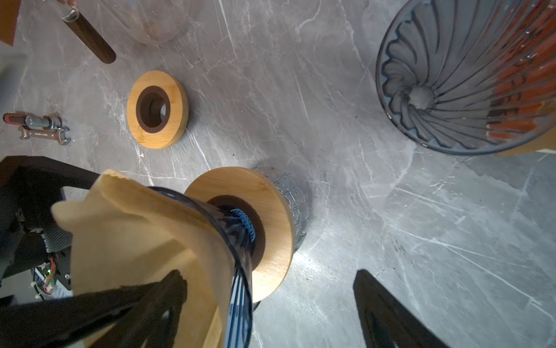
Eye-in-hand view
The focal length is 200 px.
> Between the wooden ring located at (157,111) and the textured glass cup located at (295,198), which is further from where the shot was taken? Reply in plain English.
The wooden ring sits farther back.
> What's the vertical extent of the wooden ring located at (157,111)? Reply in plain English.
It stands 28 mm high.
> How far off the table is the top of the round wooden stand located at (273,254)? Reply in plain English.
Its top is 109 mm up.
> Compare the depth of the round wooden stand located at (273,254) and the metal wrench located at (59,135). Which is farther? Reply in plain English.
The metal wrench, by depth.
